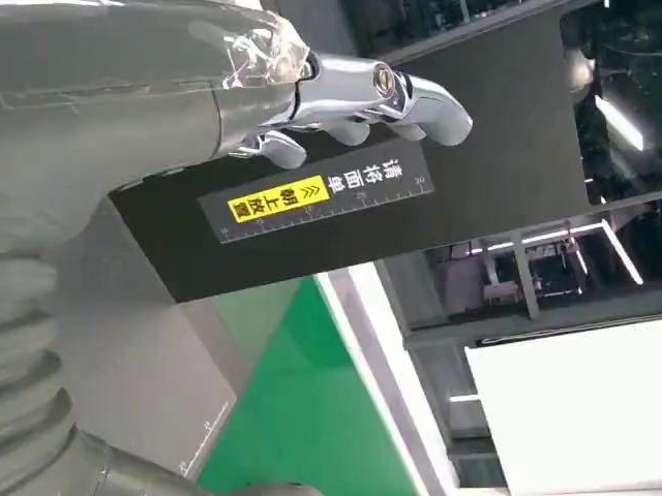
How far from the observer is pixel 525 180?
12.73 inches

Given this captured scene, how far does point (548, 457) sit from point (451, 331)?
1.098 metres

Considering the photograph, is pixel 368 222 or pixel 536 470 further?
pixel 536 470

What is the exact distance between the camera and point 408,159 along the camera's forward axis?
0.339m

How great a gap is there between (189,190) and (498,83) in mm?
275

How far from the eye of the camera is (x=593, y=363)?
264.9 cm

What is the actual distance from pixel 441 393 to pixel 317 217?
11.175 ft

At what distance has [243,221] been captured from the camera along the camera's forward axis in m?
0.410

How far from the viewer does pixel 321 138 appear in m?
0.350

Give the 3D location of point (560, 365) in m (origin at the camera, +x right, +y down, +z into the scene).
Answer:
(1.466, 0.751, 2.725)

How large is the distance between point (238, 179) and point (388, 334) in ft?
9.941

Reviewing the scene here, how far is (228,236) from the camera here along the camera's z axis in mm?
424

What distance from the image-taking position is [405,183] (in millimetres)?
349

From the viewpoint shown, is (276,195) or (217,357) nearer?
(276,195)

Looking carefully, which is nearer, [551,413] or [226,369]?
[226,369]

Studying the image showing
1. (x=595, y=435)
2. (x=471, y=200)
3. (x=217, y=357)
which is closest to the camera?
(x=471, y=200)

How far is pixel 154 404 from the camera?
434 mm

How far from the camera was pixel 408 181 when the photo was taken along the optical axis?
34.7 centimetres

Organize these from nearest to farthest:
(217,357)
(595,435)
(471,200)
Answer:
(471,200)
(217,357)
(595,435)

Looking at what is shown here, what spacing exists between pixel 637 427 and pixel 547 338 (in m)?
0.861

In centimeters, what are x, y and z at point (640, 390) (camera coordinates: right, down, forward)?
(193.5, 88.9, 261.3)

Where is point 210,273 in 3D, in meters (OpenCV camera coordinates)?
(-0.120, 0.025, 0.453)

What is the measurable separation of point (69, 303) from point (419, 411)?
3433 mm
